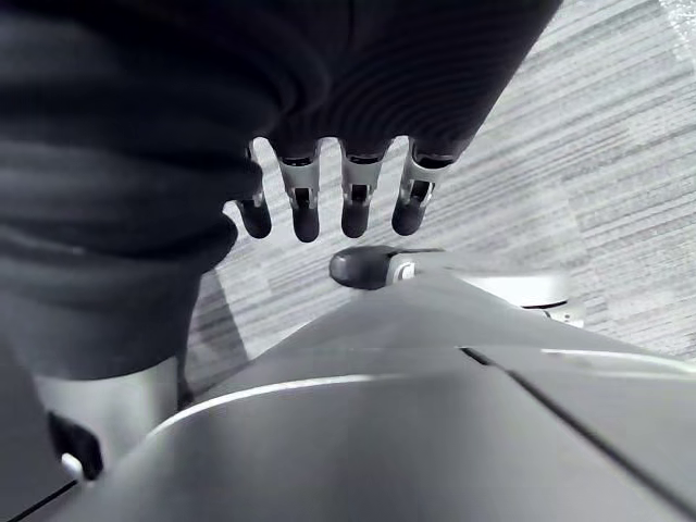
Find the real distance, not the image one, between the point at (x=387, y=460) and the point at (x=432, y=206). (in metres) Reply in plain English. -> Best guess: 0.456 m.
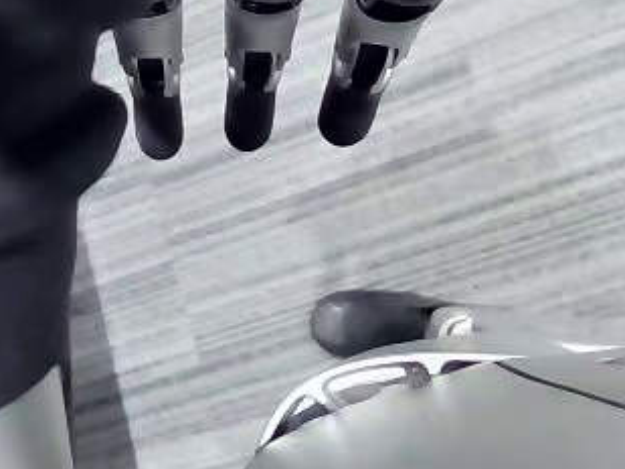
Find the real distance, not the image one, between the point at (x=176, y=374) and the point at (x=555, y=45). (in metres) Reply in plain English. -> Best guess: 0.471 m.
